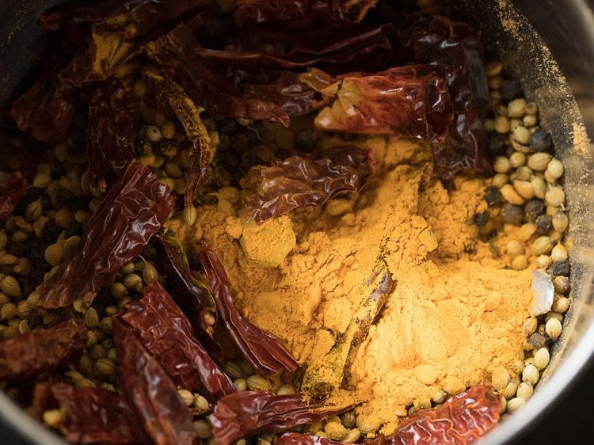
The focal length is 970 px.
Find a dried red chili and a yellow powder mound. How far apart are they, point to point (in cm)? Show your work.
Dried red chili: at (434, 423), depth: about 20.0 cm
Yellow powder mound: at (424, 296), depth: about 20.9 cm
Difference across the image: about 2.5 cm
Depth difference = 20.9 - 20.0 = 0.9 cm
Distance = sqrt(difference across the image^2 + depth difference^2) = sqrt(2.5^2 + 0.9^2) = 2.7 cm
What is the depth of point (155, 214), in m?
0.205
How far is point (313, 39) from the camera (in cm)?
21.9
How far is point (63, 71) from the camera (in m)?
0.210
